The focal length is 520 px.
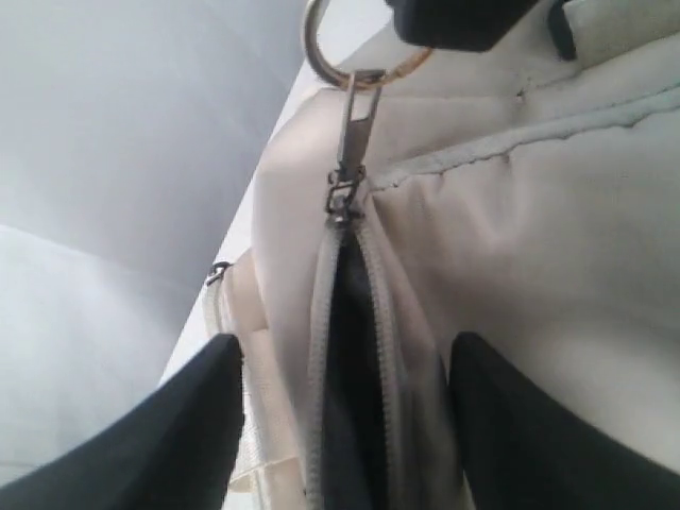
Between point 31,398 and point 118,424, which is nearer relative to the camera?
point 118,424

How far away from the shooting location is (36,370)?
16.12 inches

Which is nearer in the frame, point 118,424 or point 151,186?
point 118,424

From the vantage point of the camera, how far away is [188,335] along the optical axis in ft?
1.403

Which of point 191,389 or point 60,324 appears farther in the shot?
point 60,324

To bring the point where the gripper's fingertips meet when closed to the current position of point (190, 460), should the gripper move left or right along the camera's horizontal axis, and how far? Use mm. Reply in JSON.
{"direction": "left", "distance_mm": 25}

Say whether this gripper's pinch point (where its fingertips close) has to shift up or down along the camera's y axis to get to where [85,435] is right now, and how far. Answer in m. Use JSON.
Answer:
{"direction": "down", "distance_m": 0.140}

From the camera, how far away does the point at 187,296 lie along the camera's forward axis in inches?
20.27

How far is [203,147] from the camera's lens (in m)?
0.512

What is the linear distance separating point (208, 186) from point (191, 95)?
0.088 m

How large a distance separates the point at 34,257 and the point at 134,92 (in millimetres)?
157

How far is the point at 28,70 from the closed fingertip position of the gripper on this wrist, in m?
0.371

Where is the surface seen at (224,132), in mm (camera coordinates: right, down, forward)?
(-115, -100, 530)

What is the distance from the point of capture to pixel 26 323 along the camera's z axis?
399 millimetres

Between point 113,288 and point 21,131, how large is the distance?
5.77 inches

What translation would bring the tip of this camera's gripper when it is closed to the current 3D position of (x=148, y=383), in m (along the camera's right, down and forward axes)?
(-0.178, 0.109, 0.369)

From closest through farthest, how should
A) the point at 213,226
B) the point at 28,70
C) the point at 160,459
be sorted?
the point at 160,459 → the point at 28,70 → the point at 213,226

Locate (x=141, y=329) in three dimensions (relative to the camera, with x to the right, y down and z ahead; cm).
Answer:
(-17.9, 9.0, 48.0)

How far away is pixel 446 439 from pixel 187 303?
0.441 meters

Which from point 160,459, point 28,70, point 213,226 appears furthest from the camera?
point 213,226

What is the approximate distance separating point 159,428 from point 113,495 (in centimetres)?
1.7

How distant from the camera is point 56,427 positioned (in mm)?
428

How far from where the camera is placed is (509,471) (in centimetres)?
8.2

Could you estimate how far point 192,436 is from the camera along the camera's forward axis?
84 millimetres

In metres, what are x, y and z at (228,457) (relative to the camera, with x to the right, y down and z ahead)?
(-0.022, 0.045, 0.106)

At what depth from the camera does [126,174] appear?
1.488ft

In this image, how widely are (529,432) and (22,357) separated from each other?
1.390ft
